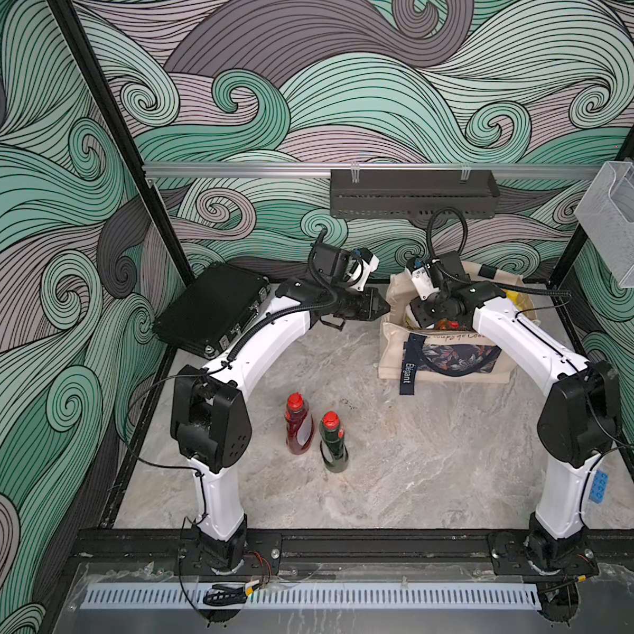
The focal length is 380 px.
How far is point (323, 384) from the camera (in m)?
1.00
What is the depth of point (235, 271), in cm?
120.0
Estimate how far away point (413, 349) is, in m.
0.85
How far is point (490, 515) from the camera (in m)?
0.80
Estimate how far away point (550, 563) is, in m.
0.68
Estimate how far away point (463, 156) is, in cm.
96.5
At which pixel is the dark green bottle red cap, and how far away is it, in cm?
(334, 453), 76.4 cm
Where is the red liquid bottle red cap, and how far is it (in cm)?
(300, 429), 79.5 cm
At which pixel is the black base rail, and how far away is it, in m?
(104, 553), 0.763 m
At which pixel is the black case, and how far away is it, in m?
(203, 304), 1.199 m
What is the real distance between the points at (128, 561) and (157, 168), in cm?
87.7
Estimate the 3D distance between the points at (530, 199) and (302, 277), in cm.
71.5
